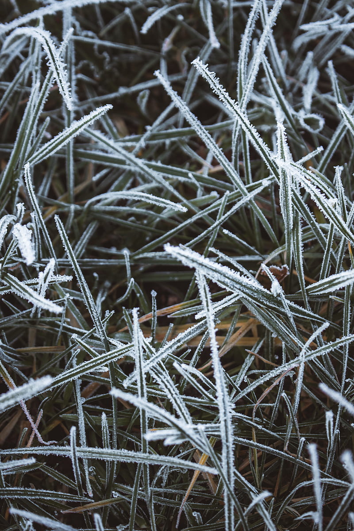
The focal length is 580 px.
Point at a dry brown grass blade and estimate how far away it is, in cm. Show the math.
Location: (92, 505)
Edges: (62, 512), (122, 498)
Span in pixels = sqrt((122 - 62)^2 + (512 - 498)^2) = 62 px
True span: about 2.7 cm
Depth = focal length * true span / span in pixels = 580 * 2.7 / 62 = 25.3 cm
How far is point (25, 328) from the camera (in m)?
0.31
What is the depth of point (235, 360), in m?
0.30
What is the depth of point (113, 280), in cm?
32.5
